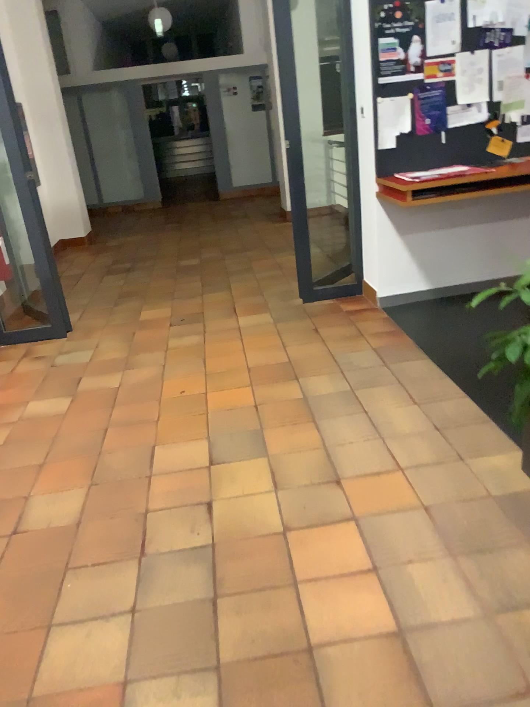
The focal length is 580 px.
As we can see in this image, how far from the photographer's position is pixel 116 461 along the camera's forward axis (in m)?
2.59

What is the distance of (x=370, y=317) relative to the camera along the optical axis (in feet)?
13.1

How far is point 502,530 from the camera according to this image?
194 centimetres

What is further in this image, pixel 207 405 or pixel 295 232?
pixel 295 232

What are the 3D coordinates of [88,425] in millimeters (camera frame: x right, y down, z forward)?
(-885, 401, 2951)

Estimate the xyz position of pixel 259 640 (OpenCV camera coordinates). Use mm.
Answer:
(-12, 824, 1634)

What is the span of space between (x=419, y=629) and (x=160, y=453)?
1386 millimetres

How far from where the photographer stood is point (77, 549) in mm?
2070

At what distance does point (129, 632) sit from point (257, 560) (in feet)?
1.47

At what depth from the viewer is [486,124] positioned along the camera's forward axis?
3.71 metres

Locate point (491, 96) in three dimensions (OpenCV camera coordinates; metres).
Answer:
(1.43, -1.56, 3.66)

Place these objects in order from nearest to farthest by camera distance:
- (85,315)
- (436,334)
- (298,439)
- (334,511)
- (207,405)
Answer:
1. (334,511)
2. (298,439)
3. (207,405)
4. (436,334)
5. (85,315)

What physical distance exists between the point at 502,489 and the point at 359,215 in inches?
101

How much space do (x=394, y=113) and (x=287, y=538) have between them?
9.26 feet

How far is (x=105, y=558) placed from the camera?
6.61ft

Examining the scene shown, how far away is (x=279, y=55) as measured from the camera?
4.07m

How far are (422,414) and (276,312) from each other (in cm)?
182

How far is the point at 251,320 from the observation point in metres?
4.18

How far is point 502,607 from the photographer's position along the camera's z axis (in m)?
1.65

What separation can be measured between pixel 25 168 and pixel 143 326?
1.34m

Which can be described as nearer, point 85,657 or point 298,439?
point 85,657

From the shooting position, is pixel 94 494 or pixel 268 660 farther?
pixel 94 494

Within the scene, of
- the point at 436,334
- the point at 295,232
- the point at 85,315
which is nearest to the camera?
the point at 436,334
